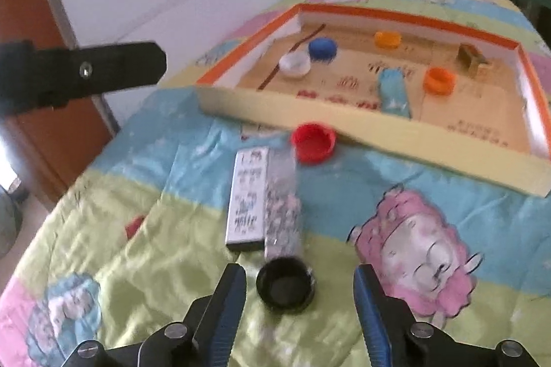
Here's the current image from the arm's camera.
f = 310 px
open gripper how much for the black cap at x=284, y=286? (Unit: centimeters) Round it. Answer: That'd be about 3 cm.
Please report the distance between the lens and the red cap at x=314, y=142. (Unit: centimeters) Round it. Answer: It's 22 cm away.
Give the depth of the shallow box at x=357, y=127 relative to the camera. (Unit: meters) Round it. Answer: The camera is 0.21 m from the shallow box at x=357, y=127.
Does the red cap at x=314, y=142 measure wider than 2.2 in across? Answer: Nope
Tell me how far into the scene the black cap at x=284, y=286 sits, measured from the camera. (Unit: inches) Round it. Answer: Approximately 6 in.
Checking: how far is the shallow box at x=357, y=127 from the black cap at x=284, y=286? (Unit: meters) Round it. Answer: Just about 0.12 m.
